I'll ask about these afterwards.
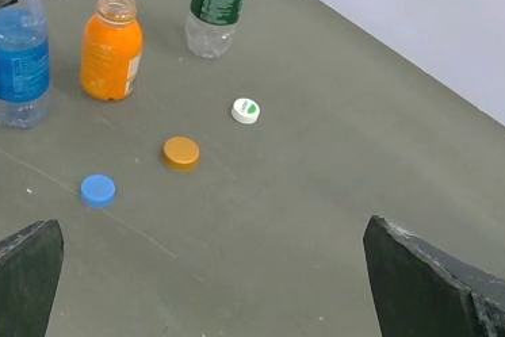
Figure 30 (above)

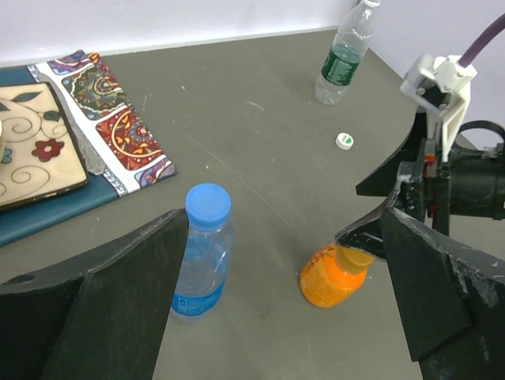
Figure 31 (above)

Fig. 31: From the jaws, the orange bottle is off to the right as seen in the photo.
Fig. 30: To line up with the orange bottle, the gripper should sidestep left.
